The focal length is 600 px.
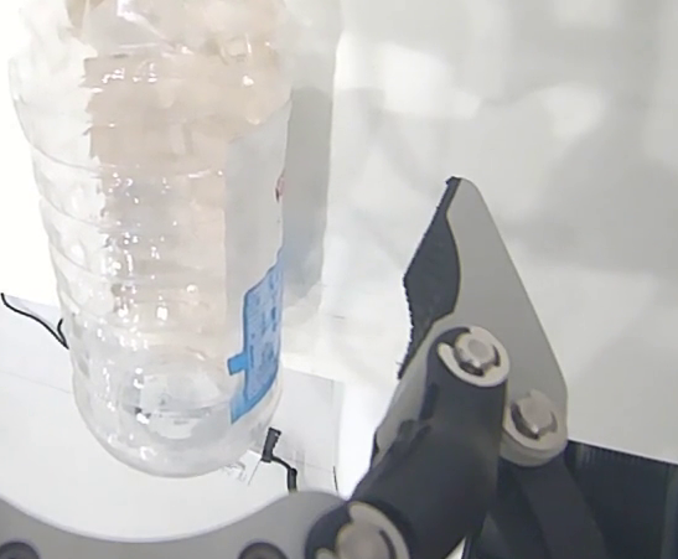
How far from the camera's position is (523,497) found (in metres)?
0.093

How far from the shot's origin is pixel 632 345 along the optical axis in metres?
0.207

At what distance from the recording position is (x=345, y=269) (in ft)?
0.663

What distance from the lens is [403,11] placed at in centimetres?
14.5

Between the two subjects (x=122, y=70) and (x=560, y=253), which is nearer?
(x=122, y=70)

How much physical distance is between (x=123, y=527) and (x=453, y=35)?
1788 millimetres

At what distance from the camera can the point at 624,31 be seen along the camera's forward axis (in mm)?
144

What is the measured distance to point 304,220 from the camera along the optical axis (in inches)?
7.54

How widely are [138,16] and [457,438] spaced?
129 mm

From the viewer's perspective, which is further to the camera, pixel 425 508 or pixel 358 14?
pixel 358 14

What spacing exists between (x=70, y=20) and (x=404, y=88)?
97mm

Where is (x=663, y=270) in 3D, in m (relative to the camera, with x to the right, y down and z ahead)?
(0.084, -0.004, 0.187)

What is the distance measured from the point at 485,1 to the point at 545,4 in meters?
0.013

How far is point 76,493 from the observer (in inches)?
64.07

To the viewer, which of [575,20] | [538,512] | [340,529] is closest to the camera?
[340,529]

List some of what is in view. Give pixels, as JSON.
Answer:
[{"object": "clear bottle", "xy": [155, 51]}]

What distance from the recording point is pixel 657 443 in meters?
0.235

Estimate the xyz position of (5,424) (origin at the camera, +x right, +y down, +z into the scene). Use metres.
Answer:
(-0.878, 0.417, 1.523)
